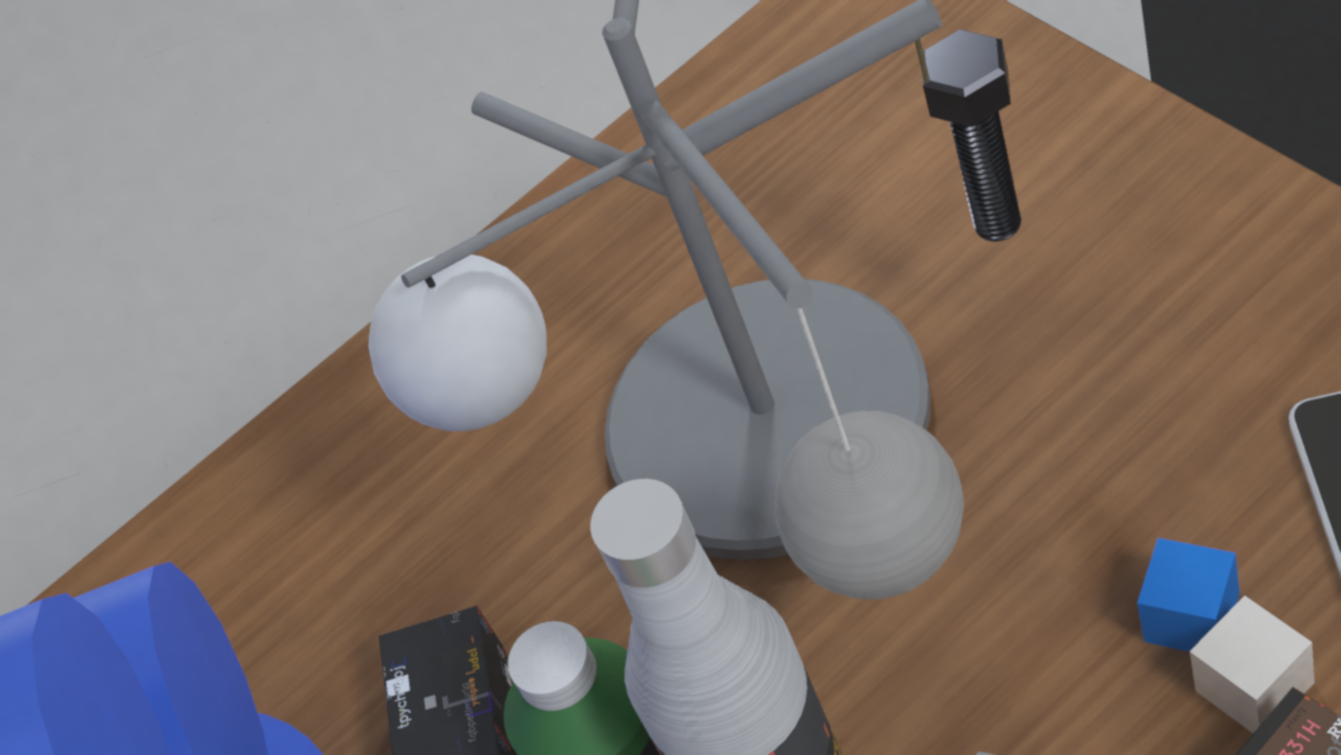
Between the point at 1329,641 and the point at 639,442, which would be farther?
the point at 639,442

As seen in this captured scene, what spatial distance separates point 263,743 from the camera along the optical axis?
857mm

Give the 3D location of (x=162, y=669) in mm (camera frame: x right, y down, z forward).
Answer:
(-178, 102, 767)

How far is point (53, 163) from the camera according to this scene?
2.19 m

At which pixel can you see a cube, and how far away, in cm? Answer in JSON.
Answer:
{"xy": [1251, 663], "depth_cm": 82.4}

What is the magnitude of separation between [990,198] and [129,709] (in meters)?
0.39

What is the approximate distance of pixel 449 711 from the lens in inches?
35.16

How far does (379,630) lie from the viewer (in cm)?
97.6

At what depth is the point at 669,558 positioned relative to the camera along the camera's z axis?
2.245 feet

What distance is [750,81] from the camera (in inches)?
44.09

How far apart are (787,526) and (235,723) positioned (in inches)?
9.02

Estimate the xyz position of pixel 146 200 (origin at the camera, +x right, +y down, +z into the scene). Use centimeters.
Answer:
(-50.6, -17.1, 212.0)

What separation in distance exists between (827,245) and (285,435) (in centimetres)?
27.6

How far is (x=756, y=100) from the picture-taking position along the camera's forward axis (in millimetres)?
827

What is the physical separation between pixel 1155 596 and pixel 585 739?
22.9 centimetres

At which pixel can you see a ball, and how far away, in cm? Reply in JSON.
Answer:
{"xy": [869, 505], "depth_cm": 74.5}

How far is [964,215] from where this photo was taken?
1031 mm

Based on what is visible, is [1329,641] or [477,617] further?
[477,617]

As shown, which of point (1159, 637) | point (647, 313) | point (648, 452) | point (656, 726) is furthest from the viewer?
point (647, 313)
